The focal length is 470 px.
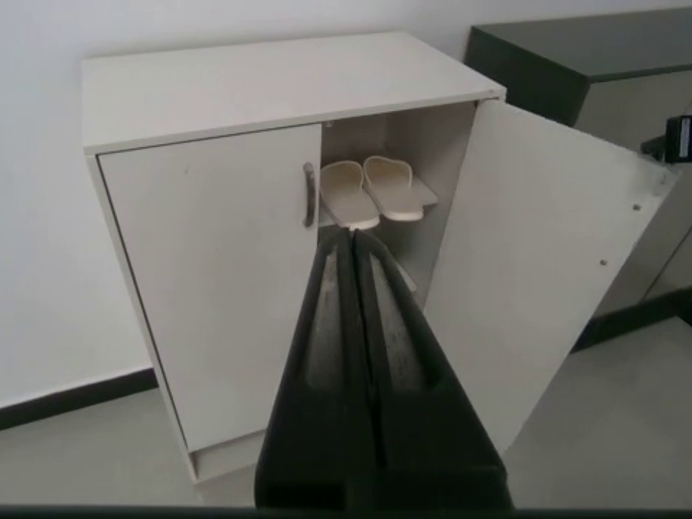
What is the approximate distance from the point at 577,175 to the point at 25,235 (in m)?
0.95

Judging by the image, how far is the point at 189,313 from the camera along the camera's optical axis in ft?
2.34

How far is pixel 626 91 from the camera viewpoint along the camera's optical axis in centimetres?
82.4

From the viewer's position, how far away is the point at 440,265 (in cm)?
96.4

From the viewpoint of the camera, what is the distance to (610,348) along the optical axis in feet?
5.04

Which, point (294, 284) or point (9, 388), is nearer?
point (294, 284)

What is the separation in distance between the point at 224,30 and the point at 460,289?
0.64 m

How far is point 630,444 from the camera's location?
131.1 cm

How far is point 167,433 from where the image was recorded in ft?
3.83

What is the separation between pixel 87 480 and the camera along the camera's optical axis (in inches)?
42.00

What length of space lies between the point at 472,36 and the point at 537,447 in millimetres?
1026

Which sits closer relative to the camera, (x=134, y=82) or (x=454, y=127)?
(x=134, y=82)

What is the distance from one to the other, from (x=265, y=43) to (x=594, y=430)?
1.29 metres

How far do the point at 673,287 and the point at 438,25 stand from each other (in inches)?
44.60

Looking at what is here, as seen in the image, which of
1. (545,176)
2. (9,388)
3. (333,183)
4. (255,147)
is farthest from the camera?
(9,388)

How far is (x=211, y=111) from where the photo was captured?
0.58 metres

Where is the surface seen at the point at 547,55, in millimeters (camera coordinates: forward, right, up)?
(838, 345, 352)

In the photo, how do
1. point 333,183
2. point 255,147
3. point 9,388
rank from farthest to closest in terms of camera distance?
1. point 9,388
2. point 333,183
3. point 255,147

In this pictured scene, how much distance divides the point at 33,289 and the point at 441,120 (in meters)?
0.88

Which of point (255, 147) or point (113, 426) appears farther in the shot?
point (113, 426)

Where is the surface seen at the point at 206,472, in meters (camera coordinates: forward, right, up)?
(1.094, -0.333, -0.509)

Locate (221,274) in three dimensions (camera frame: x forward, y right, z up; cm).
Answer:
(69.5, -18.8, -2.3)

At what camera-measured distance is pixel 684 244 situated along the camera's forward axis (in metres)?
1.32
